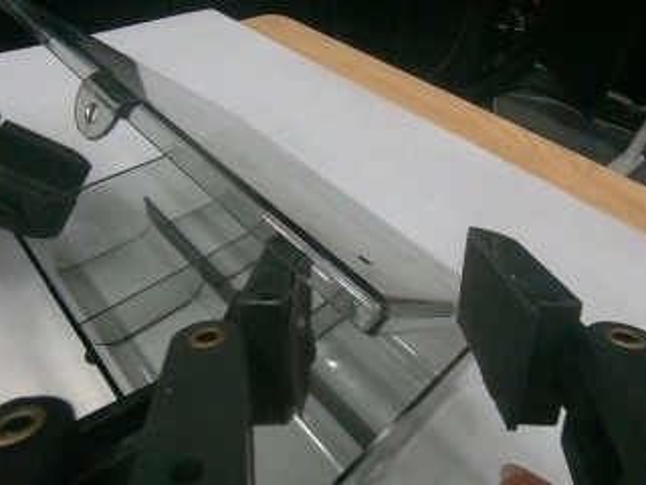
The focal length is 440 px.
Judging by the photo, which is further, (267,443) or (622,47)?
(622,47)

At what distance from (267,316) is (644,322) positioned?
249 millimetres

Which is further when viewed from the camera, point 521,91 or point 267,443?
point 521,91

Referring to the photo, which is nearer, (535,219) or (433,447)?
(433,447)

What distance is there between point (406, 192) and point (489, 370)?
0.739 ft

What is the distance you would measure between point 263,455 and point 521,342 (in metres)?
0.14

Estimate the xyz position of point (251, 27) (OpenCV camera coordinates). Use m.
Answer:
(-0.088, -0.266, 0.544)

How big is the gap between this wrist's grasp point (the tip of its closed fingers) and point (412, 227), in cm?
16.9

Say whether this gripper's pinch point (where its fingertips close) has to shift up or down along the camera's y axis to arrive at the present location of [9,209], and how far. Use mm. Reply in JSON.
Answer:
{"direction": "up", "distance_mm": 20}

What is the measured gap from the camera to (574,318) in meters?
0.07

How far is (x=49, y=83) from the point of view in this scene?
375 mm

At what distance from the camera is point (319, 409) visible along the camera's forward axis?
0.615 ft

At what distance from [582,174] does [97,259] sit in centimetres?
37.1

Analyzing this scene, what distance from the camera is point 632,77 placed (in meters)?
1.59

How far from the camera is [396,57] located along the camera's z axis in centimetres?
159.5

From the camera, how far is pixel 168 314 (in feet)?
0.72

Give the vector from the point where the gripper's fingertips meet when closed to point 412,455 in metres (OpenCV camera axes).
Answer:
(0.023, 0.081, 0.067)

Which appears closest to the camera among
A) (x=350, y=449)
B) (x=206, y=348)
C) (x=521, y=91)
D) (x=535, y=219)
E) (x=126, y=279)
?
(x=206, y=348)

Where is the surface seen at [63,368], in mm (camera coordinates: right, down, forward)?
(-115, 56, 199)

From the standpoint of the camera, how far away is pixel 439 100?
442mm

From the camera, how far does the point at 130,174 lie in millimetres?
227

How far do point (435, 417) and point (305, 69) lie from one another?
0.35m

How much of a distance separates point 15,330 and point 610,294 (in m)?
0.31

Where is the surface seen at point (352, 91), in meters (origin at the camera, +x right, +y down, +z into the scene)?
(0.027, -0.137, 0.399)

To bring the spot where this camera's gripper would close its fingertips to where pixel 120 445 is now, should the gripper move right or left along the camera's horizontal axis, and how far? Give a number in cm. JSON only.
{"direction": "left", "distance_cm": 4.2}

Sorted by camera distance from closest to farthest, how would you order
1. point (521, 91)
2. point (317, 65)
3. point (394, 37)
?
point (317, 65)
point (394, 37)
point (521, 91)

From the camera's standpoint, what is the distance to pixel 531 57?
1.83 meters
